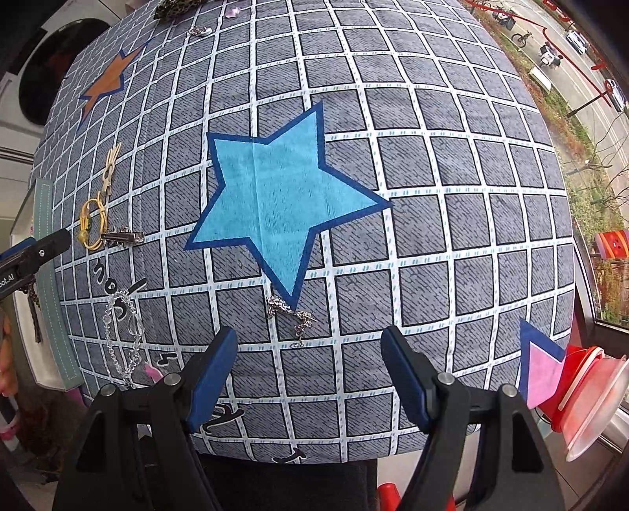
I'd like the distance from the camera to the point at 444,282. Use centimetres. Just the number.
13.2
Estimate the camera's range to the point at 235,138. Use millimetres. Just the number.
145
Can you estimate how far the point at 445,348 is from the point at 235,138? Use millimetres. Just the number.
200
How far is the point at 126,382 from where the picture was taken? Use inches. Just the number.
6.5
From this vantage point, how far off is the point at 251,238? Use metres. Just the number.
0.146
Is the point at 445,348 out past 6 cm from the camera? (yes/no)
yes
